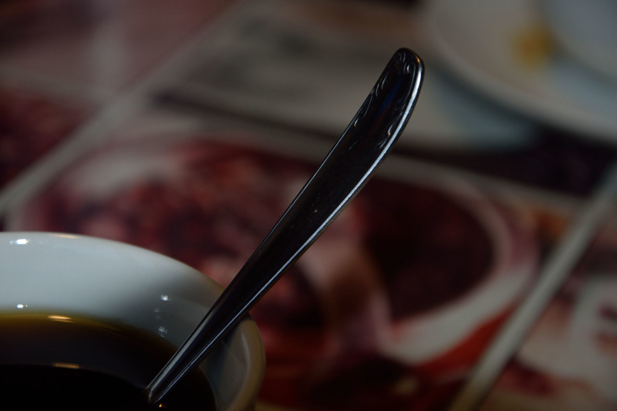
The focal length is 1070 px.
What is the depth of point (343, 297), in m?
0.304
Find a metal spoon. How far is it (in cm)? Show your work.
Position in the image: (308, 211)
Opposite edges: (154, 402), (421, 63)
Span in the image = sqrt((421 - 154)^2 + (402 - 63)^2) = 432 px
True span: about 8.5 cm
Depth = focal length * true span / span in the image = 1070 * 8.5 / 432 = 21.1 cm
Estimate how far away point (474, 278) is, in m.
0.317
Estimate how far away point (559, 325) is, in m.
0.302
